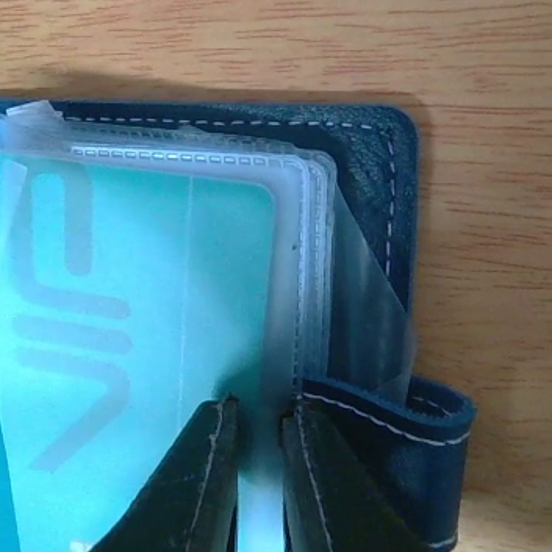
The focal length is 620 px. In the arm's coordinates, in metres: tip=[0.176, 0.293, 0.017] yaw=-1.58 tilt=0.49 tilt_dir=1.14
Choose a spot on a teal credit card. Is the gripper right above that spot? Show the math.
Teal credit card: pixel (121, 315)
Where the gripper would land: (262, 432)
Error right in the picture ≈ -0.024 m
Error up in the picture ≈ 0.016 m
Picture right, in the arm's axes = (cos(yaw), sin(yaw)) = (cos(-1.58), sin(-1.58)) = (-0.009, -1.000)
Picture up, in the arm's axes = (-sin(yaw), cos(yaw)) = (1.000, -0.009)
Move = error right · picture right + error up · picture up = -0.024 · (-0.009, -1.000) + 0.016 · (1.000, -0.009) = (0.016, 0.024) m
New position = tip + move = (0.176, 0.293) + (0.016, 0.024) = (0.192, 0.317) m
Length of the move = √(0.016² + 0.024²) = 0.029 m
Lined up (within 0.02 m)? 0.029 ≥ 0.02, so no
